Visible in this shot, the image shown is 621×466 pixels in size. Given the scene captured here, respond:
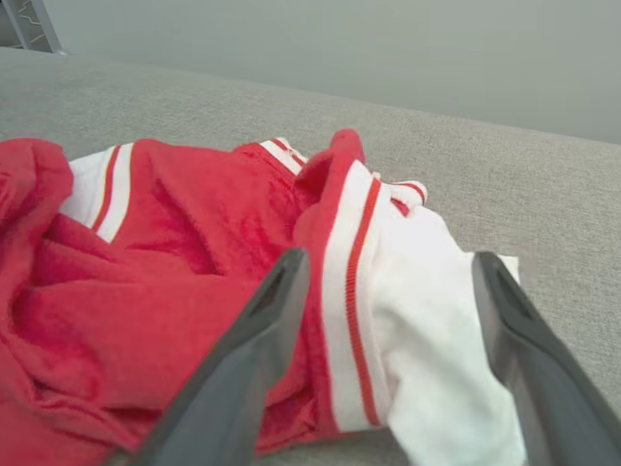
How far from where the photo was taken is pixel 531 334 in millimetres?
72

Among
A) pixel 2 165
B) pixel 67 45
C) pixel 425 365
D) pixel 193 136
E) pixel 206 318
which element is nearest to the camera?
pixel 425 365

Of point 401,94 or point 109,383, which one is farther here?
point 401,94

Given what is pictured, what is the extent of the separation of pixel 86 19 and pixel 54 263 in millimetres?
691

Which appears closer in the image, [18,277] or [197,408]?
[197,408]

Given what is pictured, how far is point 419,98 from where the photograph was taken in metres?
0.53

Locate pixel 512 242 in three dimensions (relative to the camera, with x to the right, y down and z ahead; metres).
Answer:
(0.107, 0.005, 0.205)

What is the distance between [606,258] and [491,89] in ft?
1.16

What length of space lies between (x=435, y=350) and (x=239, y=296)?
6.9 cm

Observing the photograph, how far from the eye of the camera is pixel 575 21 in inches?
15.70

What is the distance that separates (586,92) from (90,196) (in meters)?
0.51

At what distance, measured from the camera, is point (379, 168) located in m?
0.26

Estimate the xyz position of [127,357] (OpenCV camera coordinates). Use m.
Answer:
(-0.055, 0.038, 0.135)

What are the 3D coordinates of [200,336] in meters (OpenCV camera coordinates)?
(-0.034, 0.033, 0.137)

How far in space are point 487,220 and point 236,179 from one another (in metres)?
0.14

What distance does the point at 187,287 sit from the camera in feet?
0.48

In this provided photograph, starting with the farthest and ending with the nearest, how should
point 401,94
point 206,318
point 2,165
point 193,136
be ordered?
point 401,94 > point 193,136 > point 2,165 > point 206,318

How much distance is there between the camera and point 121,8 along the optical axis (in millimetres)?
654

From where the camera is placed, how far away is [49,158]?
0.608 feet

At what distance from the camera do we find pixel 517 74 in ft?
1.51

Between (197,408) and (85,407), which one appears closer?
(197,408)

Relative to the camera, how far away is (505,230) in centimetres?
21.3

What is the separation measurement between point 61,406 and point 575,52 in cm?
53.1
